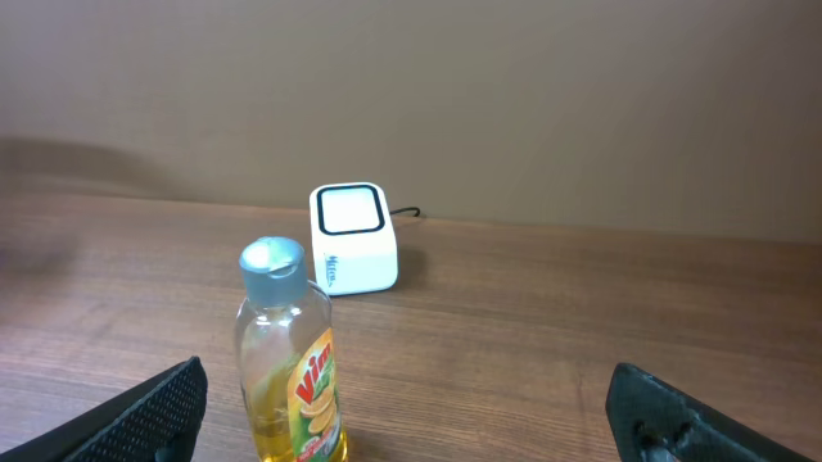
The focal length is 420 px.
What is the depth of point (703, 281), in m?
0.472
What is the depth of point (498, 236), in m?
0.581
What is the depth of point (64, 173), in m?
0.745
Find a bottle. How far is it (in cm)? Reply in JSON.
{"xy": [284, 339], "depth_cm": 20.8}
